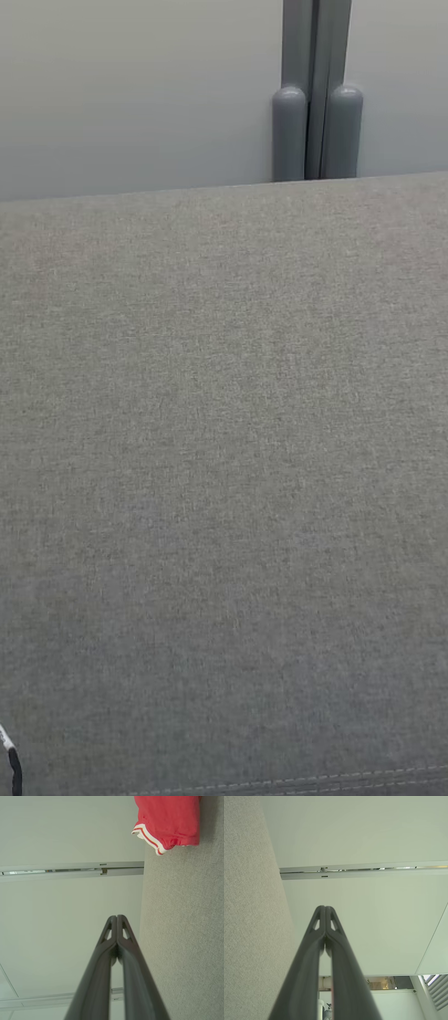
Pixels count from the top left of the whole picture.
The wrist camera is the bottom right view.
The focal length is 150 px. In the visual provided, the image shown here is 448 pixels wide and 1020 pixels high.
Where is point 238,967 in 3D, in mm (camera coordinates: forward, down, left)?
(224, 95, 153)

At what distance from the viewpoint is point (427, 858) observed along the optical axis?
768 millimetres

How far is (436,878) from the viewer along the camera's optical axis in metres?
0.832

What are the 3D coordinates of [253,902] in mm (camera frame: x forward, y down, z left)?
(268, -10, 154)

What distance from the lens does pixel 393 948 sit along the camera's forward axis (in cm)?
118.9

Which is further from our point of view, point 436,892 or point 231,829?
point 436,892

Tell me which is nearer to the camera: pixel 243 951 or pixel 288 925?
pixel 243 951

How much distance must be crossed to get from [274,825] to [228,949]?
643 mm

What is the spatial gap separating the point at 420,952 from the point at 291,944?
1063 mm

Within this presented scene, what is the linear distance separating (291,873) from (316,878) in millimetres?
142

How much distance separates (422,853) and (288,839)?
64.8cm

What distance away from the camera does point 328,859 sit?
2.526 feet

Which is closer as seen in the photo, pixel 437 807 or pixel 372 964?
pixel 437 807

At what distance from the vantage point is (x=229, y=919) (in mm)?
203

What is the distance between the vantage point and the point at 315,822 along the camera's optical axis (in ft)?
2.160

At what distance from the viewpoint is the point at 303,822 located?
25.74 inches

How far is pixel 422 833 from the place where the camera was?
0.693 m

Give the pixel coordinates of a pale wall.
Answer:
(369, 935)
